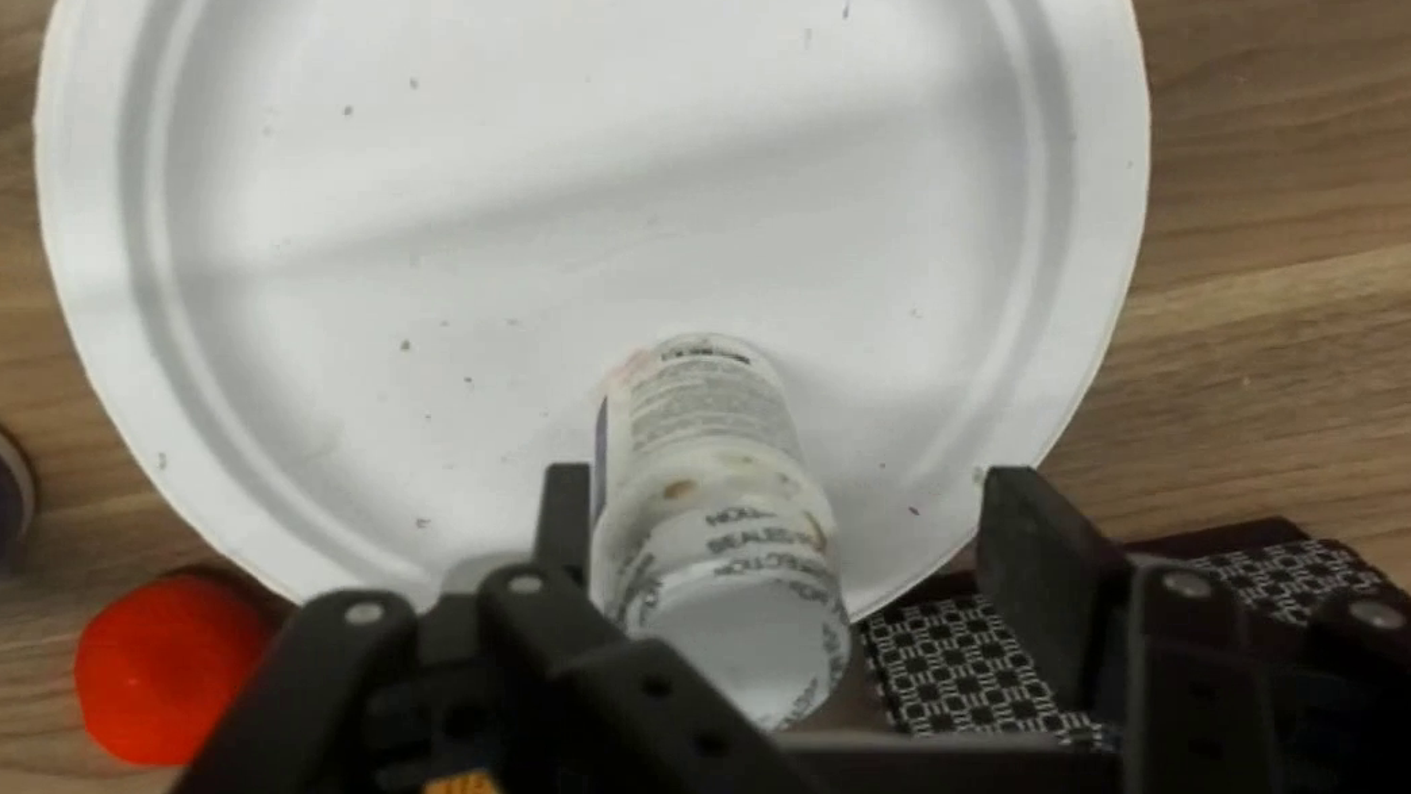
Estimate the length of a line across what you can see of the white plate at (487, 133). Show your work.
True size ≈ 22.1 cm
Edge pixels: (47, 251), (1135, 251)
Size in pixels = 1135 − 47 = 1088 px
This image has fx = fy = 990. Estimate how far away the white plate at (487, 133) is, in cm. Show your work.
Distance from the camera = focal length × true size / size in pixels = 990 × 22.1 / 1088 = 20.1 cm
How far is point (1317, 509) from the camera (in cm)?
25.1
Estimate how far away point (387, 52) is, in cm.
19.9
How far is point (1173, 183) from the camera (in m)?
0.216
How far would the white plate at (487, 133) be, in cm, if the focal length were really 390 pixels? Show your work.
Distance from the camera = focal length × true size / size in pixels = 390 × 22.1 / 1088 = 7.9 cm
